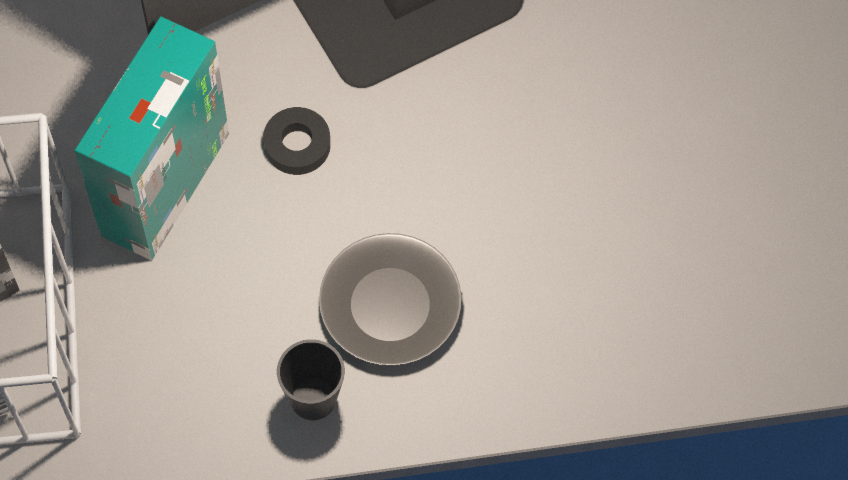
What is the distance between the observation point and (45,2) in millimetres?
2198

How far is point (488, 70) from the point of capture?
217.4cm

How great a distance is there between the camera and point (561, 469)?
285.3 cm

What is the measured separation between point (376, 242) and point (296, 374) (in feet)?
0.541

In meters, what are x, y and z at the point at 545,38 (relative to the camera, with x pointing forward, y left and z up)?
(2.191, -0.130, 0.216)

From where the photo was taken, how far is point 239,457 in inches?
78.57

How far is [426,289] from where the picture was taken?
206.6 cm

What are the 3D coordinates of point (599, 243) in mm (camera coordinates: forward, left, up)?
(2095, -180, -4)

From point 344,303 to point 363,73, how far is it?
26.2cm

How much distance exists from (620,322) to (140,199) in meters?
0.497

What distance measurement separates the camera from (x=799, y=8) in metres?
2.212

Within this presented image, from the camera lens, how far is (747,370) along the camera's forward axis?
6.700ft

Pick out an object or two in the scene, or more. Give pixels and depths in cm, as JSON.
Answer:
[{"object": "box", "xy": [154, 138], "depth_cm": 191.4}]

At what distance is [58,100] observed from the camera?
2150 millimetres

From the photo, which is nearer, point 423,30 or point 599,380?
point 599,380

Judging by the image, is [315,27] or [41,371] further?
[315,27]

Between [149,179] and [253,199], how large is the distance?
0.178 metres
